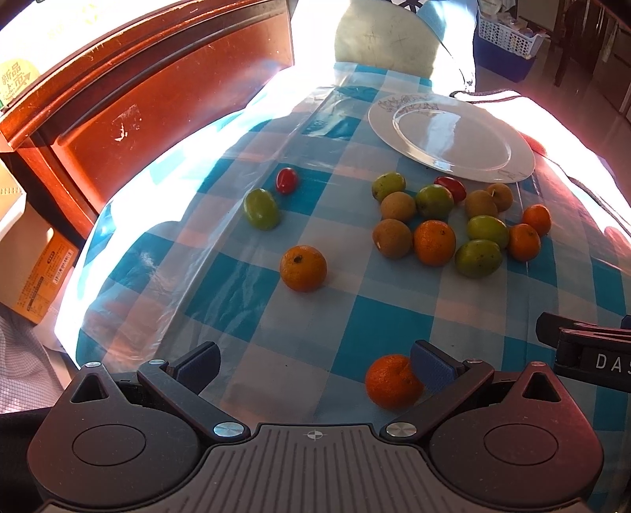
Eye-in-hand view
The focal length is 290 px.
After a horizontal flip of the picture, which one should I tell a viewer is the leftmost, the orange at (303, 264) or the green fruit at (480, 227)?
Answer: the green fruit
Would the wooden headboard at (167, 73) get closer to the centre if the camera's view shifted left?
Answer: yes
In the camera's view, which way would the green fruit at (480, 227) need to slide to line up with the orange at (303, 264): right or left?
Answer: left
